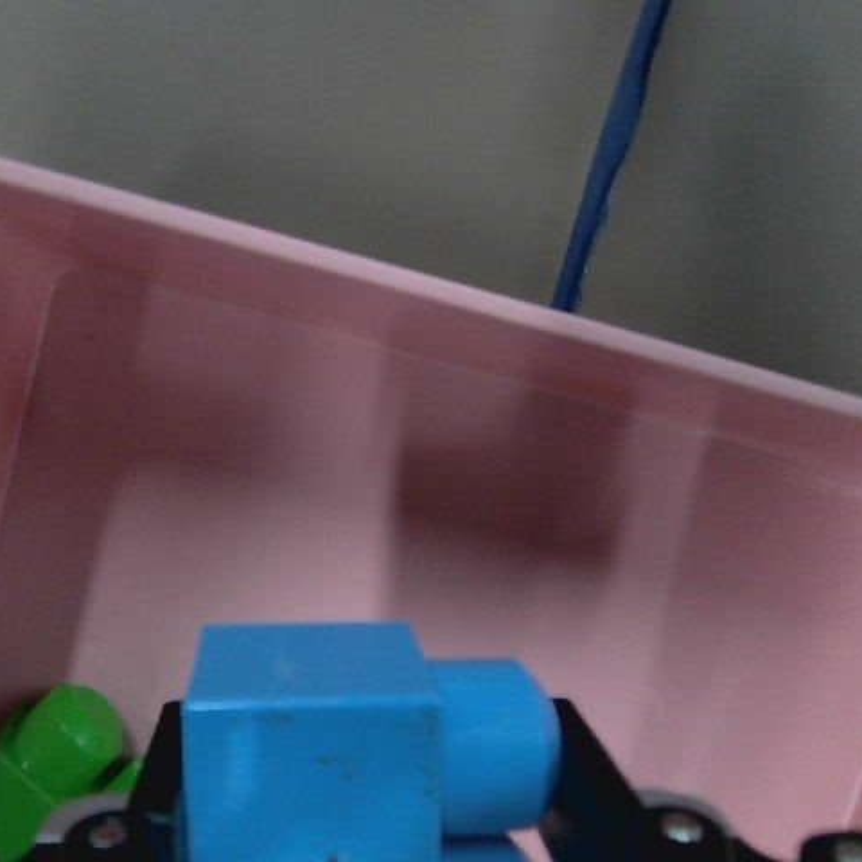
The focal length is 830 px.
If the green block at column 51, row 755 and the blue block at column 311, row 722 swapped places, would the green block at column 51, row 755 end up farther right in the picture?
yes
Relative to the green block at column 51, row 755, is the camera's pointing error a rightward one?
yes
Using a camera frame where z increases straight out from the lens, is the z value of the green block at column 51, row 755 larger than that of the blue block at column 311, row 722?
yes
